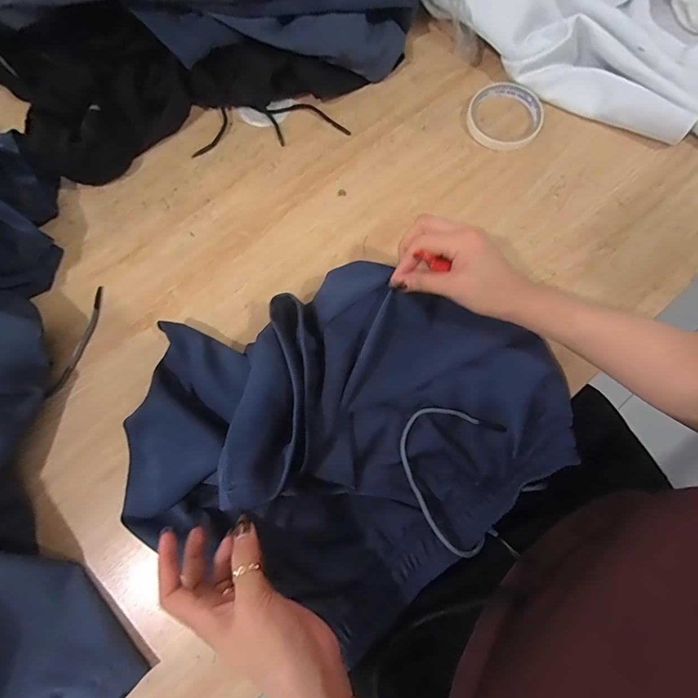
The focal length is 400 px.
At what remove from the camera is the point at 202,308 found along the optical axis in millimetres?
439

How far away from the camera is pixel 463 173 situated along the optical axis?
47.4 cm

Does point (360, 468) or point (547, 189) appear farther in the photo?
point (547, 189)

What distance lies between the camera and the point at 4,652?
0.322 meters

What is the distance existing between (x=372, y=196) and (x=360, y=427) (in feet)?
0.877

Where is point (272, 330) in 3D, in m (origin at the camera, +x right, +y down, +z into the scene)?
(-0.071, -0.017, 0.370)

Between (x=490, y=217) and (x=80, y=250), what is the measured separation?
469 millimetres

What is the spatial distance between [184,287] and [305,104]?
26.9cm

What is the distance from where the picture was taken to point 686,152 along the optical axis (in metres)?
0.472

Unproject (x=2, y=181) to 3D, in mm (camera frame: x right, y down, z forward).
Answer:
(-358, -173, 414)

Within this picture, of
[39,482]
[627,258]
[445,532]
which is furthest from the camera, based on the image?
[627,258]

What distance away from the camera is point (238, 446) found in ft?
1.036

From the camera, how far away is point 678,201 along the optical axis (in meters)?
0.467

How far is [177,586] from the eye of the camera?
0.943 feet

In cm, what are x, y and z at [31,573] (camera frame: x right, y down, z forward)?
(-27.7, 19.6, 35.0)

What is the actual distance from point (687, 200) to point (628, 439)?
11.43 inches

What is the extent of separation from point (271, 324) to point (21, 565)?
30.0cm

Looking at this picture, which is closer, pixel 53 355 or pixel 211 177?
pixel 53 355

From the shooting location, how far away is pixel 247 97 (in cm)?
48.3

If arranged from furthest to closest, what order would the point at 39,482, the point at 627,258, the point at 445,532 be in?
the point at 627,258 > the point at 39,482 > the point at 445,532

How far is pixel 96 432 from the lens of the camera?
0.406m

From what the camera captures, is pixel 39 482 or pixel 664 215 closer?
pixel 39 482

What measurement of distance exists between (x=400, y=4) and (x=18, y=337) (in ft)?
1.786
